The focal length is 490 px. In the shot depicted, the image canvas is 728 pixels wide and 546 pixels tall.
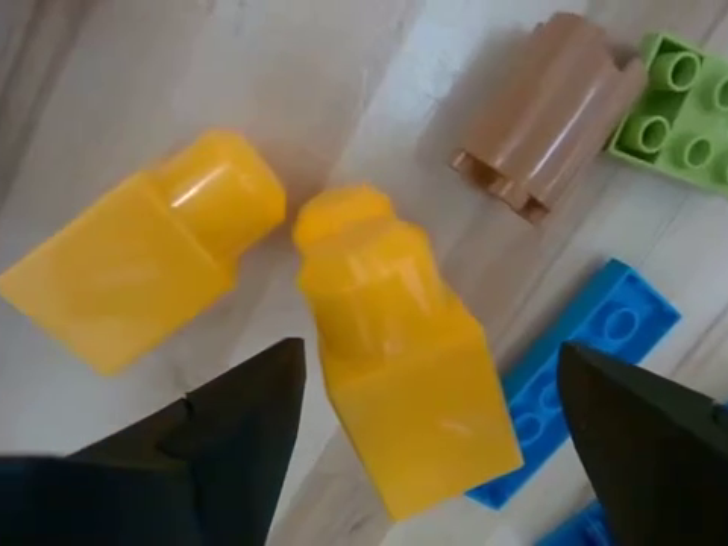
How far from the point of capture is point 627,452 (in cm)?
7.8

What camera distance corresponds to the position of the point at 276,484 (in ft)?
0.294

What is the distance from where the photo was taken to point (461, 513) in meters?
0.194

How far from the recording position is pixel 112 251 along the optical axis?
103 millimetres

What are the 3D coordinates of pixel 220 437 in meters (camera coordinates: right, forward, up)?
(-0.019, 0.066, -0.022)

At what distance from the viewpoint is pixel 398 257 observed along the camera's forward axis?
0.090m

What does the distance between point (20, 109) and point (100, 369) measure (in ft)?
0.210

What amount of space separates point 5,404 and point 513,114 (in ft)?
0.527

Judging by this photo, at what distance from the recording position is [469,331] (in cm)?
9.0

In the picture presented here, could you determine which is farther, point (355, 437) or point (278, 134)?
point (278, 134)

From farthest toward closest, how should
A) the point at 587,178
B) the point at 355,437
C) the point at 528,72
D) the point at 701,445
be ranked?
the point at 587,178 > the point at 528,72 > the point at 355,437 > the point at 701,445

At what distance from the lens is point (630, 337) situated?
0.164 meters

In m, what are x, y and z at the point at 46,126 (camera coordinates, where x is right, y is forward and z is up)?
(-0.076, 0.121, 0.035)

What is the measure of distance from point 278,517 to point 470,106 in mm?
154

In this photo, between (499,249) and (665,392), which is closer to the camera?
(665,392)

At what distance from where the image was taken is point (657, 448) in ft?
0.232

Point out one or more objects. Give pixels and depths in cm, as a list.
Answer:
- yellow plastic brick [402, 364]: 9.0 cm

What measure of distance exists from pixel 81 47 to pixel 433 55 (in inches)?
3.33
